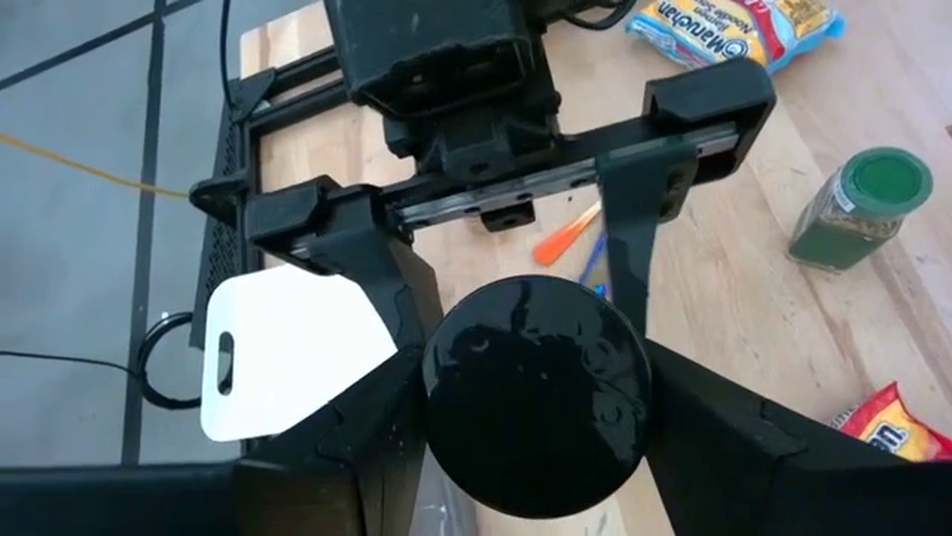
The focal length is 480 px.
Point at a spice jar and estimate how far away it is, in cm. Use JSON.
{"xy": [878, 188], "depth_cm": 28.2}
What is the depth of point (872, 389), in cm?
34.0
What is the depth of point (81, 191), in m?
2.011
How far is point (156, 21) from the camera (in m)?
2.193
